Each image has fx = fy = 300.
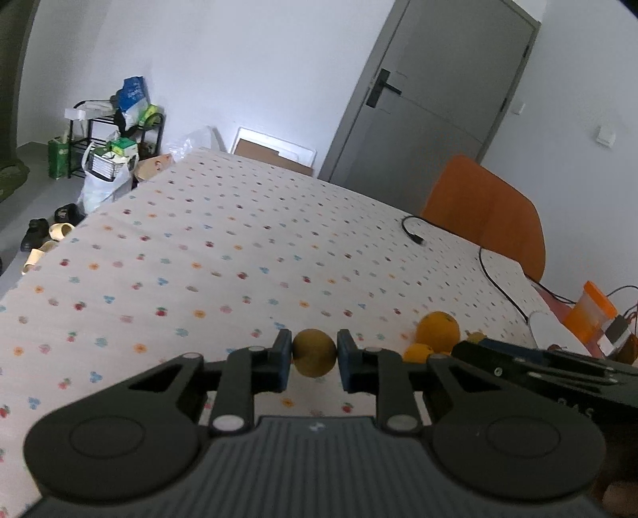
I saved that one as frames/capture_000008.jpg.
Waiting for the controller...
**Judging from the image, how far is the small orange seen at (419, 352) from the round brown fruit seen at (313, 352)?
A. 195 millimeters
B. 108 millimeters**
B

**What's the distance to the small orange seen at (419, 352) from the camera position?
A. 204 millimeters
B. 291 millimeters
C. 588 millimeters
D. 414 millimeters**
A

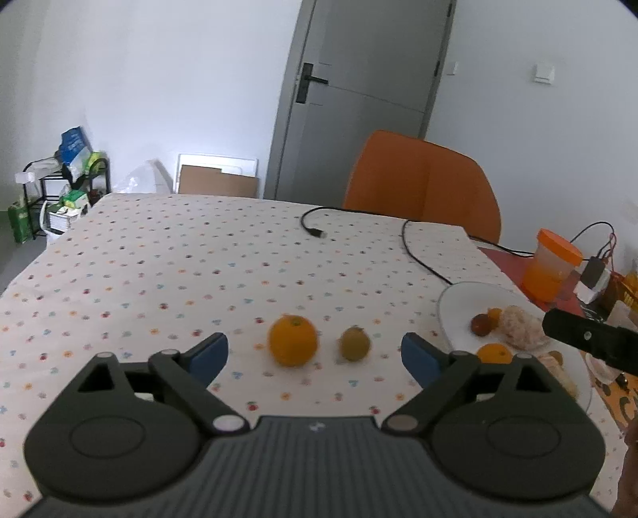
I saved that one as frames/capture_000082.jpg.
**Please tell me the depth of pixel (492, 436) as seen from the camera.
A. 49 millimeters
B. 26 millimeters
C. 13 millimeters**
A

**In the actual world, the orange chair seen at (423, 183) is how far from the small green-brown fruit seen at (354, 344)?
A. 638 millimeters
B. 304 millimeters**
A

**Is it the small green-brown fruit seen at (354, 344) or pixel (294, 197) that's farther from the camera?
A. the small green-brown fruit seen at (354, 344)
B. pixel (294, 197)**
B

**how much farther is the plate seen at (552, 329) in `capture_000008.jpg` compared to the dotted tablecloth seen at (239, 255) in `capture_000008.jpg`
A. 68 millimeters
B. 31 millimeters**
A

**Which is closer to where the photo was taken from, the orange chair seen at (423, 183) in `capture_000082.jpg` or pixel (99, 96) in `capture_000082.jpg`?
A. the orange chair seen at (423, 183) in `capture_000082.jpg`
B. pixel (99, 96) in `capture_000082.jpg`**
A

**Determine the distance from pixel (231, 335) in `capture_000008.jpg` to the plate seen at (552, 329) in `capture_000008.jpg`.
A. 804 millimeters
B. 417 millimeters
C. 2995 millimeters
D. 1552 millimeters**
B

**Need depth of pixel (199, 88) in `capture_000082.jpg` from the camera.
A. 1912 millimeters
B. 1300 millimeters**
B

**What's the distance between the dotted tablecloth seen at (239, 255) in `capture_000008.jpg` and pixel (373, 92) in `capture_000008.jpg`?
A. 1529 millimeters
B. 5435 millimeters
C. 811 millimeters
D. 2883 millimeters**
A

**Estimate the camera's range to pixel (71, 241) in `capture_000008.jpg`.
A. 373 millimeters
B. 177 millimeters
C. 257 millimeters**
B

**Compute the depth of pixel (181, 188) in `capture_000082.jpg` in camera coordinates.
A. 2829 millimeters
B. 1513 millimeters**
B

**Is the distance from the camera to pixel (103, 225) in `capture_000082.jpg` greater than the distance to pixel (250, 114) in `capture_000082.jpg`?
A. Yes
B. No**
B

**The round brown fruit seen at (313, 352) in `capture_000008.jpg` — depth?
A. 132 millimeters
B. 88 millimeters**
A

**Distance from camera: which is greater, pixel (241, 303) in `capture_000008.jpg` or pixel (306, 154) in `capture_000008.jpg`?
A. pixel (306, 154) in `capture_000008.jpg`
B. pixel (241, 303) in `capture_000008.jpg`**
A

